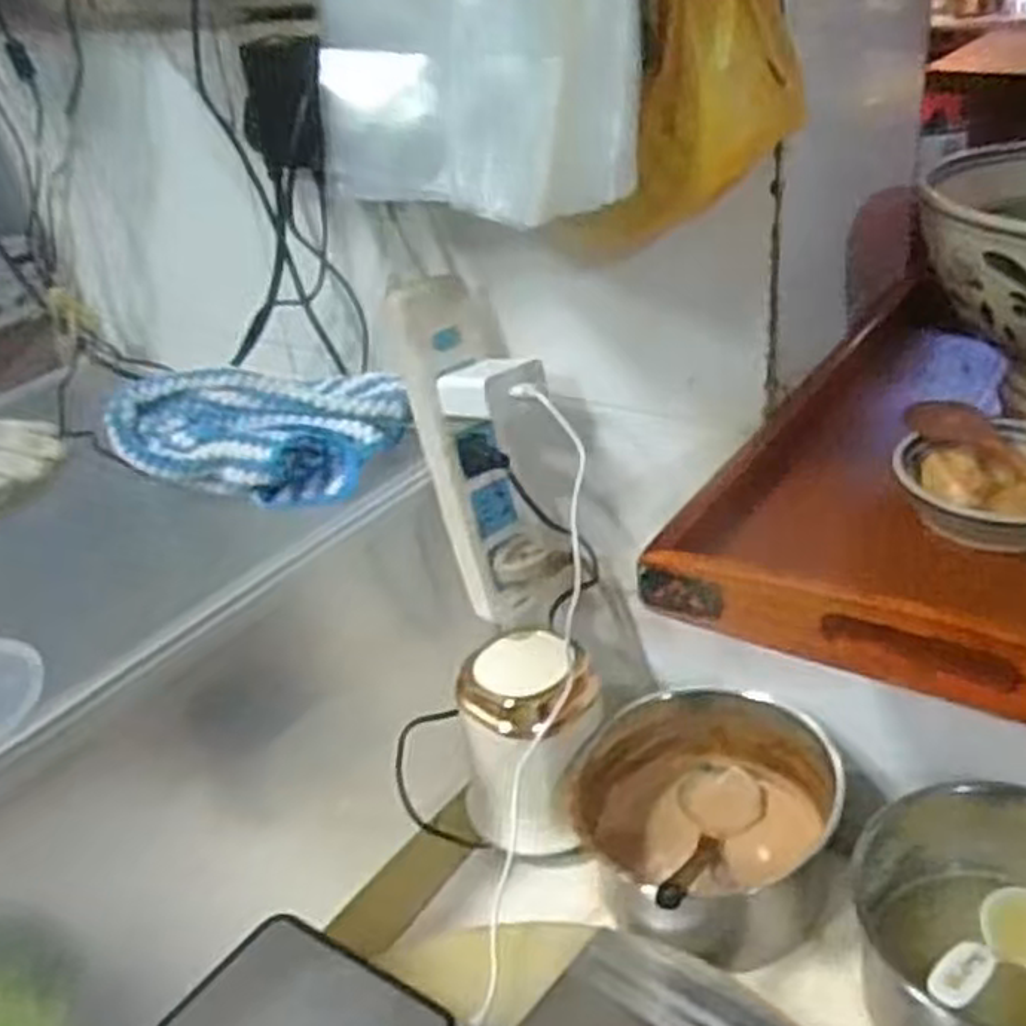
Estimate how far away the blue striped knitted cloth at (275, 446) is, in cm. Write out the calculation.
Edges: (103, 422), (407, 431)
Actual size ≈ 21.1 cm
Size in pixels = √((407 − 103)² + (431 − 422)²) = 304 px
Focal length ≈ 1030 px
Distance from the camera = focal length × actual size / size in pixels = 1030 × 21.1 / 304 = 71.5 cm
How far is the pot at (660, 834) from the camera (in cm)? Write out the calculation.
Edges: (714, 687), (714, 966)
Actual size ≈ 19.0 cm
Size in pixels = 966 − 687 = 279 px
Distance from the camera = focal length × actual size / size in pixels = 1030 × 19.0 / 279 = 70.1 cm
